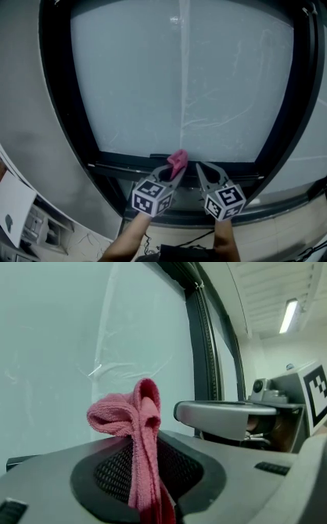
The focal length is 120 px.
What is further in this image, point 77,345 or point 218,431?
point 77,345

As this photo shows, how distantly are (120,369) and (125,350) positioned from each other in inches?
1.87

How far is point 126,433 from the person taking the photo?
9.0cm

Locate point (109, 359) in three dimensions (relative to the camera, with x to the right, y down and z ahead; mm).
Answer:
(-103, -63, 203)

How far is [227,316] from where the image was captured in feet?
6.561

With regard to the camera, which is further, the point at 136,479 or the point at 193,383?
the point at 193,383

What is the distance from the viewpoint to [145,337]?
0.921ft

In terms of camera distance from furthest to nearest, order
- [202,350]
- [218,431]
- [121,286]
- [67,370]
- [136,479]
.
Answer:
[202,350], [121,286], [67,370], [218,431], [136,479]

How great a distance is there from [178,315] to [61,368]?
18.49 inches

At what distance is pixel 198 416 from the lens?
0.381ft

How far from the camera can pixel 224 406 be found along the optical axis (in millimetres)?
106

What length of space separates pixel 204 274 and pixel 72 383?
77.02 inches

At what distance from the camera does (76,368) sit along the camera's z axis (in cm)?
15.6

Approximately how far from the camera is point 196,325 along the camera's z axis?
48.5cm

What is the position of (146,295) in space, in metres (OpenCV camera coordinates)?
(-0.043, -0.304, 0.291)

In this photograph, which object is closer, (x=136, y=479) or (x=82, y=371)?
(x=136, y=479)

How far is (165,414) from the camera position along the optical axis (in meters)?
0.336

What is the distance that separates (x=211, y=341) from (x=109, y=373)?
0.433m

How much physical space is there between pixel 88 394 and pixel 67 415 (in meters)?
0.049

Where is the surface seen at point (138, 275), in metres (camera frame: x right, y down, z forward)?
(-0.068, -0.378, 0.261)

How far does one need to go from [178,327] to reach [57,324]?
406 mm

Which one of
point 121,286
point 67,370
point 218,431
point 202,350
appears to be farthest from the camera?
point 202,350

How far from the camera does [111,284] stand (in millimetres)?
194
